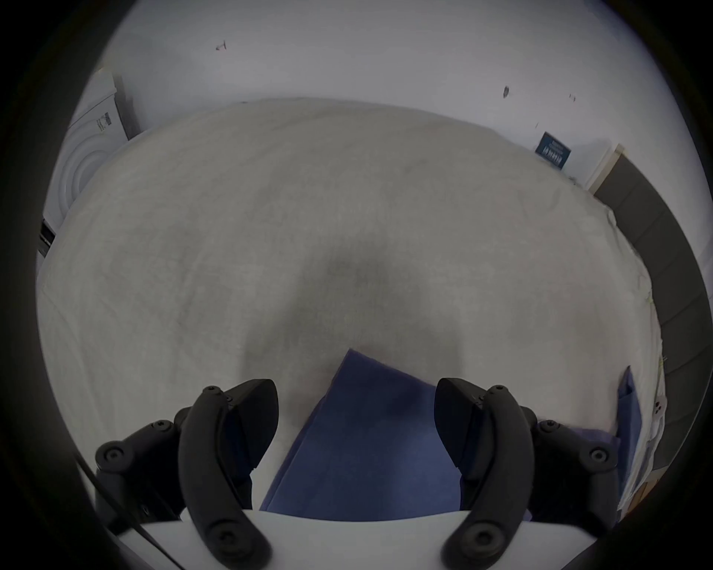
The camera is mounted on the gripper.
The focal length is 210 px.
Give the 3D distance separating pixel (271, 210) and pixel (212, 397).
15.6 centimeters
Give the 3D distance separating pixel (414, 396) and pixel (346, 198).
17.1 centimeters
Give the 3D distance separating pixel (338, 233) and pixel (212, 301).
10.8 centimeters
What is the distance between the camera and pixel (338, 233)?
16.3 centimeters
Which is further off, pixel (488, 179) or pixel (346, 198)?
pixel (488, 179)
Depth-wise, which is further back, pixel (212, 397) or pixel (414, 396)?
pixel (414, 396)
